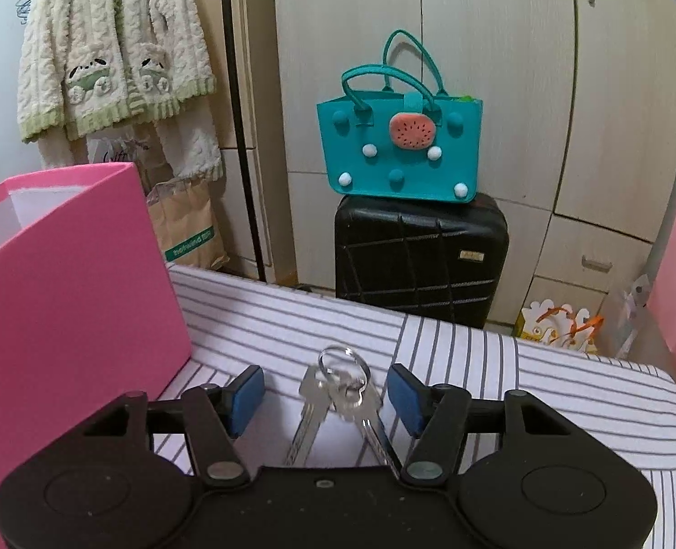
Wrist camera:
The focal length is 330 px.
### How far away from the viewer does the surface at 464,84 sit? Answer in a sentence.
The camera is separated from the surface at 464,84 by 0.635 m.

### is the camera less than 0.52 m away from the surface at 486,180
no

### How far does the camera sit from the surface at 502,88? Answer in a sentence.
The camera is separated from the surface at 502,88 by 0.607 m.

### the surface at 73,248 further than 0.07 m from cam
yes

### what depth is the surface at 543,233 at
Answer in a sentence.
In this image, the depth of the surface at 543,233 is roughly 0.758 m.

